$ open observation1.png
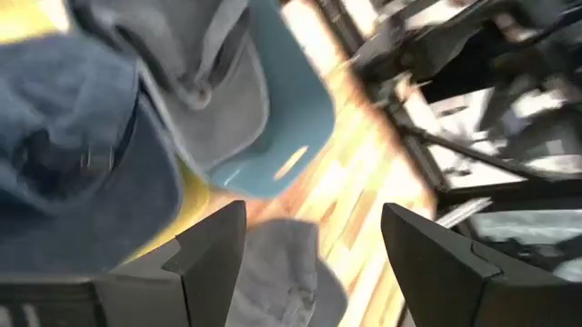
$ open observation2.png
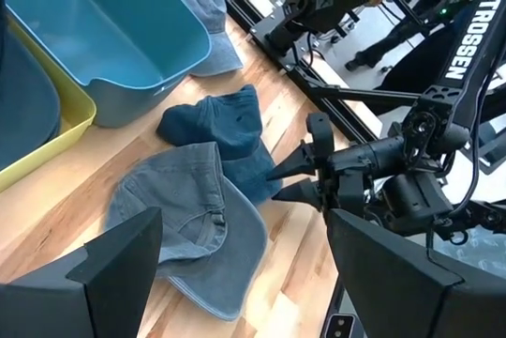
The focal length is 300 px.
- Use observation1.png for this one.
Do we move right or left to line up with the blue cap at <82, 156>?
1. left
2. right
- 1
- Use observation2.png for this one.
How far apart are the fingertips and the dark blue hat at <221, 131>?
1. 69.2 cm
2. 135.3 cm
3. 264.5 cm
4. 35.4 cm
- 4
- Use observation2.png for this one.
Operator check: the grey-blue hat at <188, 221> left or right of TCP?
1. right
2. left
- 2
